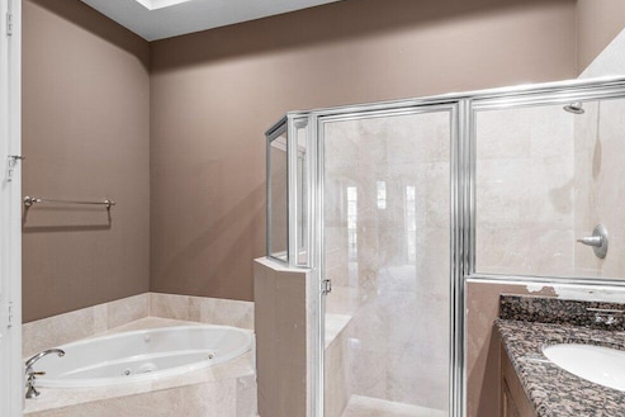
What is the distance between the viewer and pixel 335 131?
193 cm

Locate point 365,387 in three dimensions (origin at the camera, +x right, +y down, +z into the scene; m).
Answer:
(0.32, 1.06, 2.18)

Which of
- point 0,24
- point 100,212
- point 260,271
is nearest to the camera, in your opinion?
point 0,24

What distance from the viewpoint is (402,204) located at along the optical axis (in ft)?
6.88

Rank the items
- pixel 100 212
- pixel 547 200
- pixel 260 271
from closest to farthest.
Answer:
1. pixel 547 200
2. pixel 260 271
3. pixel 100 212

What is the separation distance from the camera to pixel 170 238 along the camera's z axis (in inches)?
123

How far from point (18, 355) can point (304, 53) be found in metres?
2.42

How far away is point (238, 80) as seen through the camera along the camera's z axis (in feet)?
9.68

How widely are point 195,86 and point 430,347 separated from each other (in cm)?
259

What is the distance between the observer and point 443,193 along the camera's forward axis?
1.87 meters

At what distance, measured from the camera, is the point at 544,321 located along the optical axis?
1425 millimetres

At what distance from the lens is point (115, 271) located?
9.39ft

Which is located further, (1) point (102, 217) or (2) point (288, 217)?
(1) point (102, 217)

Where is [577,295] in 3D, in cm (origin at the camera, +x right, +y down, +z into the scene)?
(99, 33, 139)

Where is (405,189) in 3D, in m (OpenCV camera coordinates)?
(0.51, -0.10, 2.09)

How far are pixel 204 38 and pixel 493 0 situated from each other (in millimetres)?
2103

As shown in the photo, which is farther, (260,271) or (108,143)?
(108,143)

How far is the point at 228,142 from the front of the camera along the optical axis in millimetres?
2976

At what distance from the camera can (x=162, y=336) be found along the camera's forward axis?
2.79m

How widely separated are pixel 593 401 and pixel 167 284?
2.95 metres

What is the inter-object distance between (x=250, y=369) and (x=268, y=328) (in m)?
0.37

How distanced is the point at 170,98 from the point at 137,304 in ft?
5.70

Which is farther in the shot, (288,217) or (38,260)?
(38,260)
